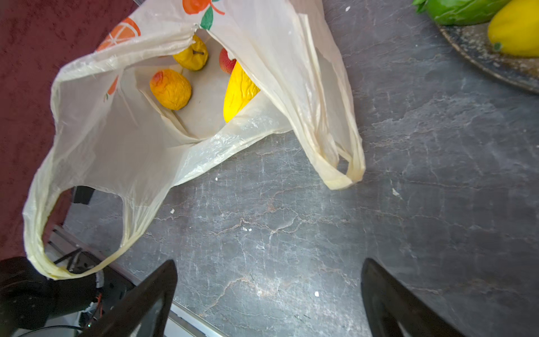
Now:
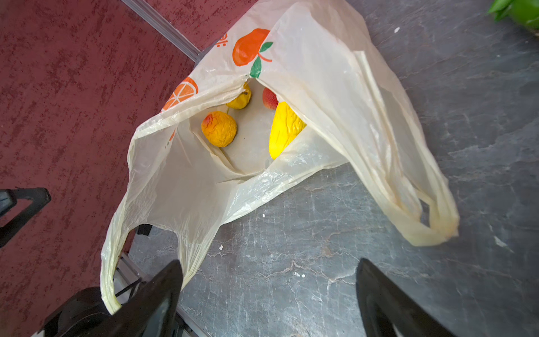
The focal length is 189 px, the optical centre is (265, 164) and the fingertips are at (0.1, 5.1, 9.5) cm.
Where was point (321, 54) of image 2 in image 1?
[271, 13]
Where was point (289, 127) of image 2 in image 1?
[243, 91]
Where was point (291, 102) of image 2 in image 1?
[241, 60]
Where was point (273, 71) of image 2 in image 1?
[225, 25]
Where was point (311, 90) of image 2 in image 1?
[260, 48]
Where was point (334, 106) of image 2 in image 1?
[278, 65]
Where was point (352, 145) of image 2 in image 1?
[290, 102]
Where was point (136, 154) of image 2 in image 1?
[63, 102]
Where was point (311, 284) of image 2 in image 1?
[256, 236]
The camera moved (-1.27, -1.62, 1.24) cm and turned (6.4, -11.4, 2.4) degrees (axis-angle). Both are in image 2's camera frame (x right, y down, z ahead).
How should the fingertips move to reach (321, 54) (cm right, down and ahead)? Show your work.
Match in image 1: (271, 13)
Lens distortion: small
With the camera's turn undone = (271, 13) rotated by (-6.4, 11.4, -2.4) degrees = (302, 41)
Disparity in x = 302 − 321 = -19 px
Pixels from centre = 302 − 265 = 37 px
Depth = (focal length × move right − pixels from centre × move ahead) ÷ disparity = (189 × (-1.27) − 37 × 1.24) ÷ (-19) = (-240.03 − 45.88) ÷ (-19) = -285.91 ÷ (-19) = 15.0 cm
Right of the camera ≈ 4.5 cm
Down from the camera ≈ -8.1 cm
From the fingertips = (right, down, depth) − fingertips = (4.5, -8.1, 15.0) − (0.1, 5.1, 9.5) = (4.4, -13.2, 5.5) cm
If I closed now, would that point be between the fingertips? no
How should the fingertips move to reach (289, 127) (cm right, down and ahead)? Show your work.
Match in image 1: (243, 91)
Lens distortion: small, but non-square pixels can throw off triangulation
Depth by eye ≈ 26.4 cm
Right of the camera ≈ 3.3 cm
Down from the camera ≈ -4.9 cm
From the fingertips = (right, down, depth) − fingertips = (3.3, -4.9, 26.4) − (0.1, 5.1, 9.5) = (3.2, -10.0, 16.9) cm
If I closed now, would that point be between the fingertips? no
